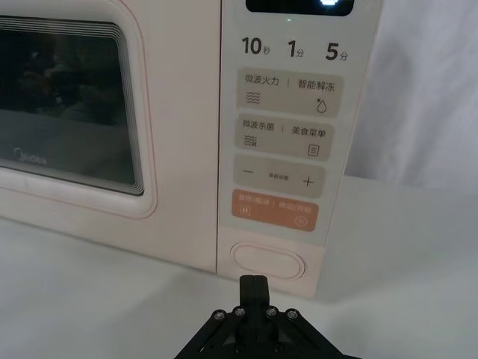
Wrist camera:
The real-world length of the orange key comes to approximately 5.9cm.
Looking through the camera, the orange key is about 20.5cm away.
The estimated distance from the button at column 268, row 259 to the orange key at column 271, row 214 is 4.1cm.
